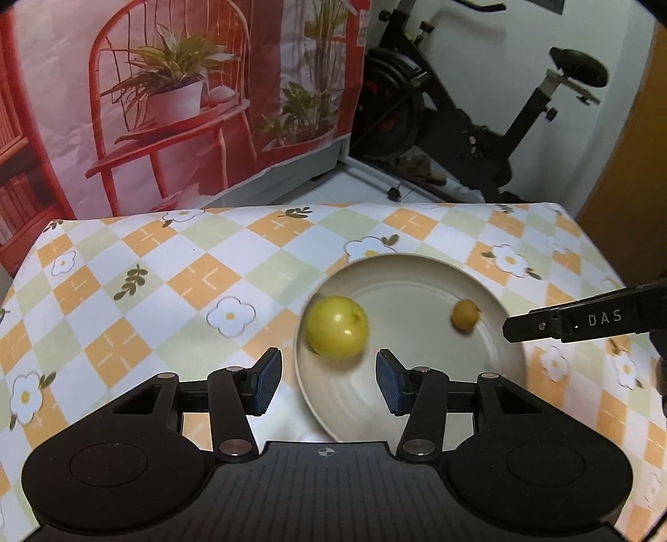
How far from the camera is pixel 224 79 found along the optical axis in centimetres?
61.6

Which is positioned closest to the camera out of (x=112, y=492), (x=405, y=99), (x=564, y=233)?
(x=112, y=492)

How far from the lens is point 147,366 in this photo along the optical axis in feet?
0.732

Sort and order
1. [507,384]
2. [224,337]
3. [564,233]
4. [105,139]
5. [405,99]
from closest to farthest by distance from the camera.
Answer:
1. [507,384]
2. [224,337]
3. [564,233]
4. [105,139]
5. [405,99]

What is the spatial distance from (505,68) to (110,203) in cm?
144.1

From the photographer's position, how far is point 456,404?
0.095m

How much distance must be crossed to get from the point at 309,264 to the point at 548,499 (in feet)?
0.949

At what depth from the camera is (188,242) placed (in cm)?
31.9

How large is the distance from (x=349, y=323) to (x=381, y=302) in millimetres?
68

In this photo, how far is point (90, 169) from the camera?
47.8 centimetres

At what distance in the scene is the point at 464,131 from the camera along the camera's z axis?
95.5 centimetres

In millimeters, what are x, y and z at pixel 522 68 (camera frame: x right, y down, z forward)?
(771, -863, 840)

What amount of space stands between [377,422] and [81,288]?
326 mm

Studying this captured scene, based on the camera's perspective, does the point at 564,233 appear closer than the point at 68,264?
No

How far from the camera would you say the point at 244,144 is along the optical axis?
0.803 m

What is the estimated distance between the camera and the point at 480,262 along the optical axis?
0.336m

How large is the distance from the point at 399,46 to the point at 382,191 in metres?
0.615

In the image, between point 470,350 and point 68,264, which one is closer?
point 470,350

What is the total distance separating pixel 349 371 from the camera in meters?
0.236

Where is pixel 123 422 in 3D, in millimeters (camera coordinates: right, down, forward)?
(-53, 35, 61)

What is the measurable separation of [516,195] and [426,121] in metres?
0.547

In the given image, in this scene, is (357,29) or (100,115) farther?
(357,29)

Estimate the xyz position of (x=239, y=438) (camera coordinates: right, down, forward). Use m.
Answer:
(-0.021, 0.037, 0.065)
